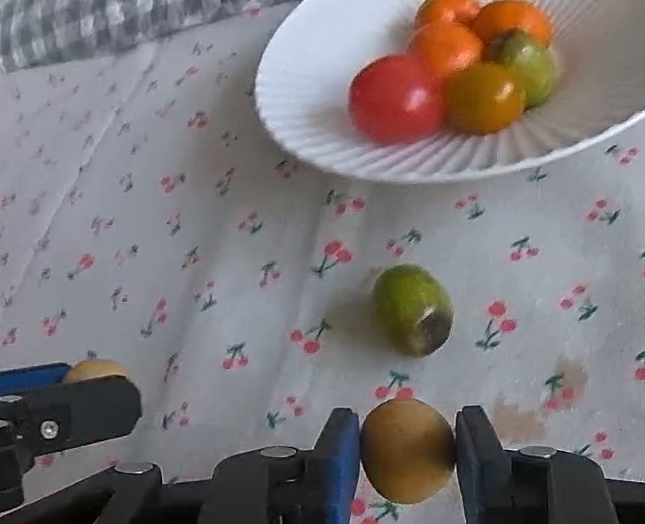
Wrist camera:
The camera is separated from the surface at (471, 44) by 10.5 inches.
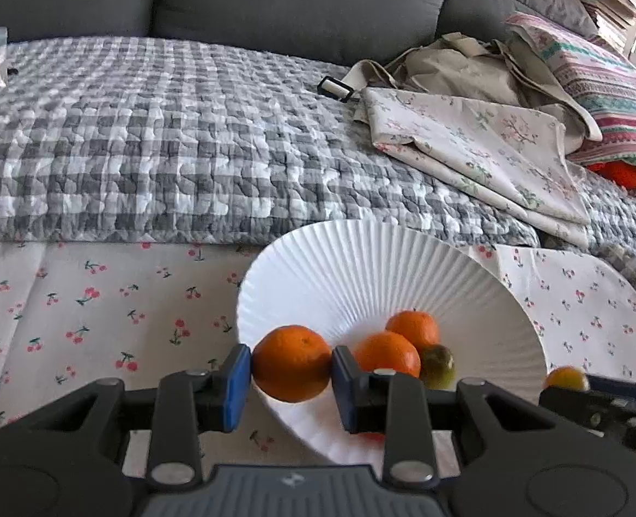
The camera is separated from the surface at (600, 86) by 20.4 inches.
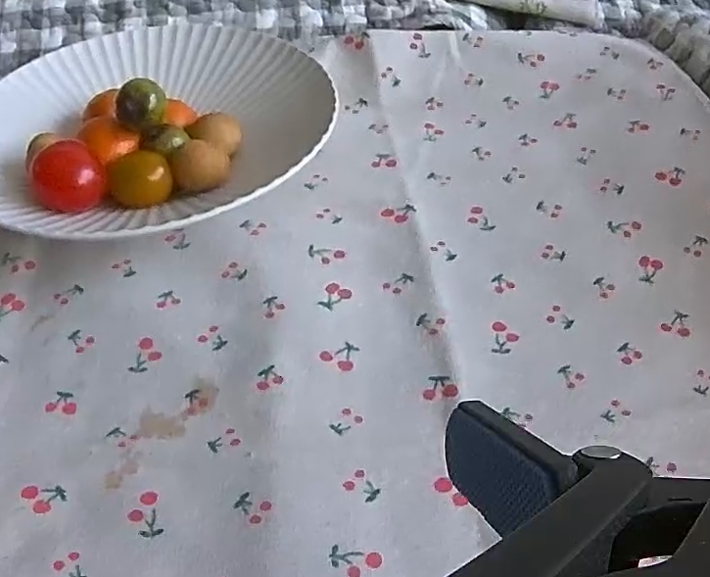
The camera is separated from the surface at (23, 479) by 9.9 inches.
